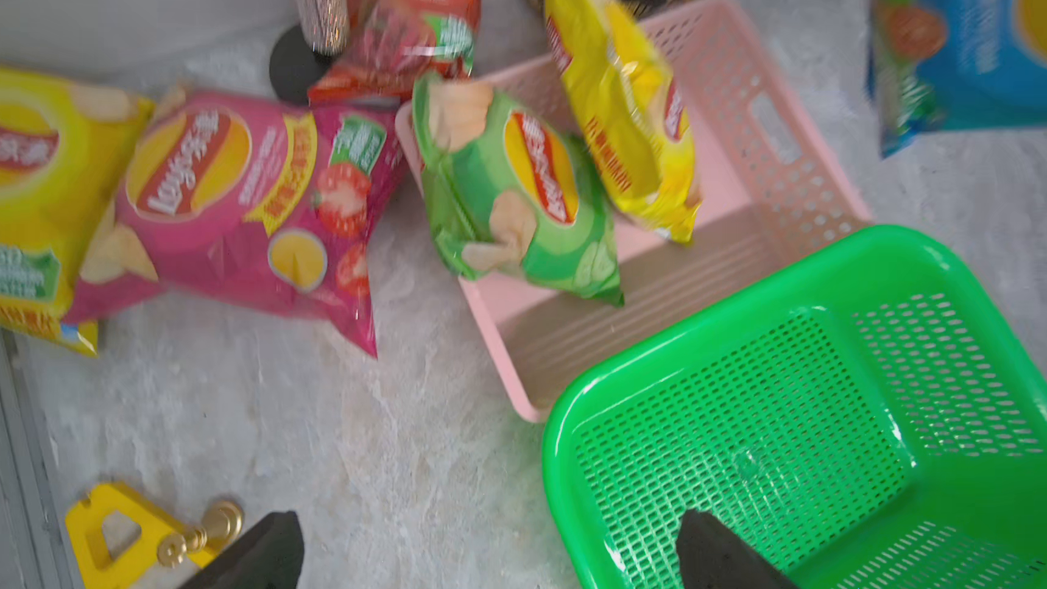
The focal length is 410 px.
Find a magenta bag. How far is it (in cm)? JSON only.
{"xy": [257, 186], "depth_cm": 27.5}
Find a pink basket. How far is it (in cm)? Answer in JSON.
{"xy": [781, 201], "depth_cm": 39.3}
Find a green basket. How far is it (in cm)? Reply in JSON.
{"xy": [846, 411], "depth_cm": 37.6}
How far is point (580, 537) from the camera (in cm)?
25.0
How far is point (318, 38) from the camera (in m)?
0.328
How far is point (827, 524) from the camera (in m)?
0.350
